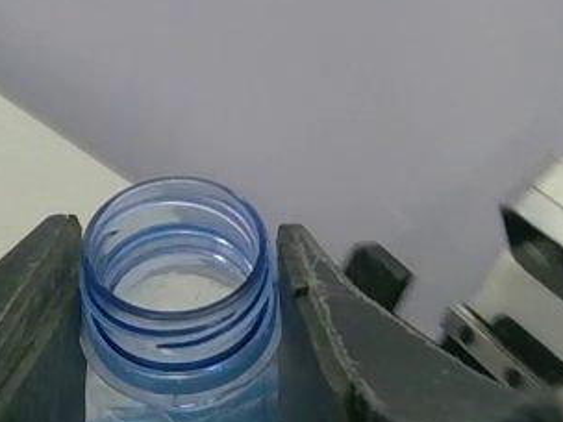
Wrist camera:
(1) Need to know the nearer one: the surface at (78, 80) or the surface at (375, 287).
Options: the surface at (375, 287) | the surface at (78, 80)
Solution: the surface at (375, 287)
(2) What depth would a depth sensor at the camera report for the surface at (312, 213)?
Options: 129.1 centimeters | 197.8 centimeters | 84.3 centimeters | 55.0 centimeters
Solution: 84.3 centimeters
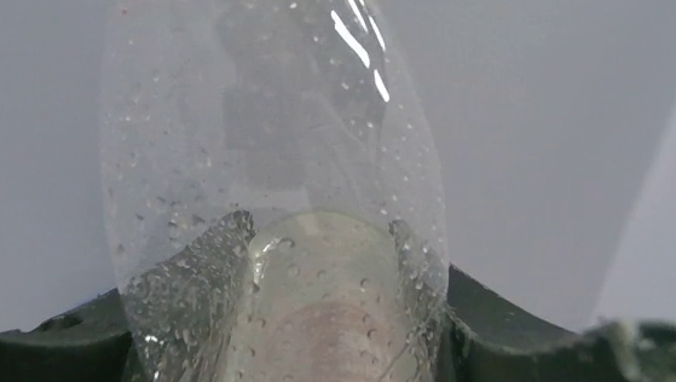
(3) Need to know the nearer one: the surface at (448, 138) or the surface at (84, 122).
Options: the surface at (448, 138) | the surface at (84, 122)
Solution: the surface at (84, 122)
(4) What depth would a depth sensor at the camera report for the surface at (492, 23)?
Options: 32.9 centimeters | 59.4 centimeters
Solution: 59.4 centimeters
